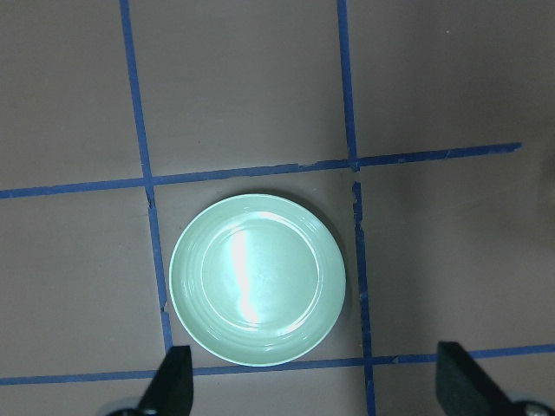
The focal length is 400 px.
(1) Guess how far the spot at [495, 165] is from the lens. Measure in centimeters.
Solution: Approximately 45.6 centimeters.
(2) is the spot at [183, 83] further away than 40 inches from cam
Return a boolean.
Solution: False
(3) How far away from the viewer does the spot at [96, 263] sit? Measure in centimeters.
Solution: Approximately 49.3 centimeters.
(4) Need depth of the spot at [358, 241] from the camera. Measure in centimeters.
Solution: Approximately 47.4 centimeters.
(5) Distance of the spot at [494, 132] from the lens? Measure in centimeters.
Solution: Approximately 45.1 centimeters.
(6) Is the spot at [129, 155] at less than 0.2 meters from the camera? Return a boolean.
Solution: False
